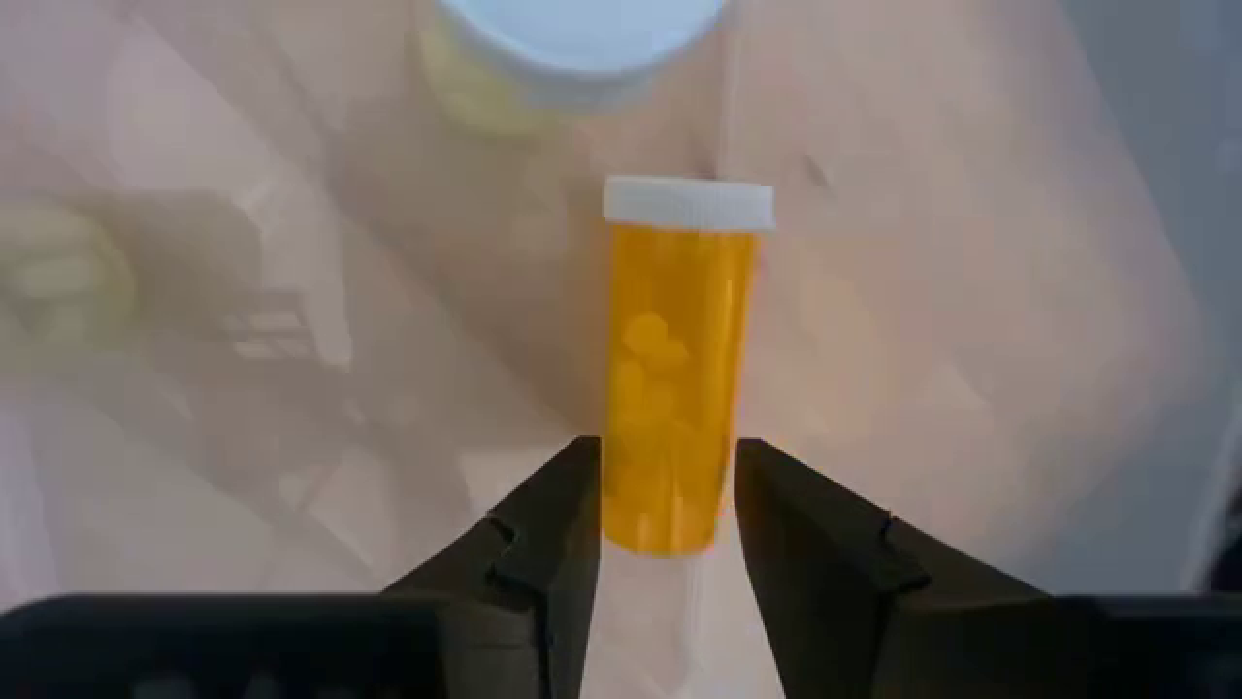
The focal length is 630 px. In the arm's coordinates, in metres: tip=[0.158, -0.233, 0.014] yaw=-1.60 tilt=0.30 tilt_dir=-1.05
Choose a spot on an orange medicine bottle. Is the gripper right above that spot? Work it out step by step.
Orange medicine bottle: at (676, 379)
Going straight down, the gripper lands at: (677, 458)
Gap right in the image ~ -0.005 m
Gap up in the image ~ 0.018 m
Image right, in the arm's axes = (cos(yaw), sin(yaw)) = (cos(-1.60), sin(-1.60)) = (-0.029, -1.000)
Image up, in the arm's axes = (-sin(yaw), cos(yaw)) = (1.000, -0.029)
Move = gap right * image right + gap up * image up = -0.005 * (-0.029, -1.000) + 0.018 * (1.000, -0.029) = (0.018, 0.004) m
Goal = tip + move = (0.158, -0.233) + (0.018, 0.004) = (0.176, -0.229) m
Length of the move = sqrt(0.018**2 + 0.004**2) = 0.018 m
Lined up (within 0.02 m)? 0.018 < 0.02, so yes
